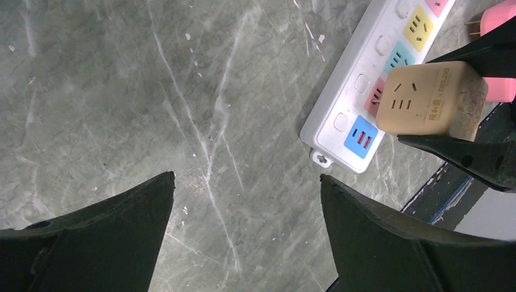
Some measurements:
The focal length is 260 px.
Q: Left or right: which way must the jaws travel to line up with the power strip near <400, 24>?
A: Right, I think.
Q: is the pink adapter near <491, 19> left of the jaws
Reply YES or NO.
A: NO
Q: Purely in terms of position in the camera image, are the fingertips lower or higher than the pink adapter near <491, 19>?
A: The fingertips are lower in the camera image.
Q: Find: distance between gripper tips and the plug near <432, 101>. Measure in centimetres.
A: My estimate: 15.0 centimetres.
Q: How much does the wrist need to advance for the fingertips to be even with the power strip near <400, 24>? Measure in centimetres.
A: 17.3 centimetres ahead.
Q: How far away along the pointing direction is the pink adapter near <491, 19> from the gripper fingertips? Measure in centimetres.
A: It's 23.6 centimetres.
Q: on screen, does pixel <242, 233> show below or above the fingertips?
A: In the image, pixel <242, 233> is below the fingertips.
